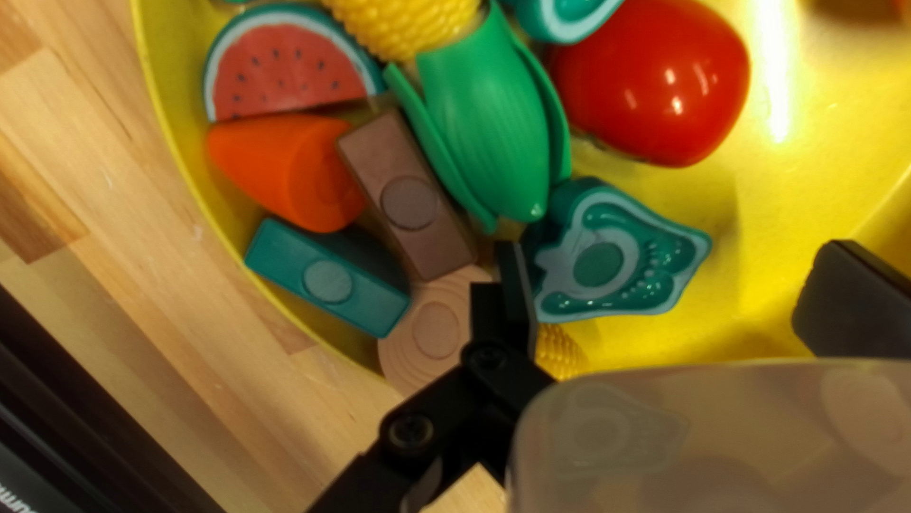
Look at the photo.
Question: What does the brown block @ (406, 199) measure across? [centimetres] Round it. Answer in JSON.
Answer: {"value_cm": 2}

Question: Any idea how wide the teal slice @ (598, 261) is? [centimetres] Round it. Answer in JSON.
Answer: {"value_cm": 6}

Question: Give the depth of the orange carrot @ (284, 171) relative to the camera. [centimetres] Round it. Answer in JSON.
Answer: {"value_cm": 14}

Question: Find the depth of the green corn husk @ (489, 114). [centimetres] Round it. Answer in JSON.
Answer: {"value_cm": 13}

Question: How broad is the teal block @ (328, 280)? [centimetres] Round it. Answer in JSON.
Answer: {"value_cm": 3}

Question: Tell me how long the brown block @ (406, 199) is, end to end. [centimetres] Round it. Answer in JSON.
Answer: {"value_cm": 5}

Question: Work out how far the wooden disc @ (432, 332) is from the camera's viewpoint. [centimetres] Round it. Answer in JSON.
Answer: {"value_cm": 16}

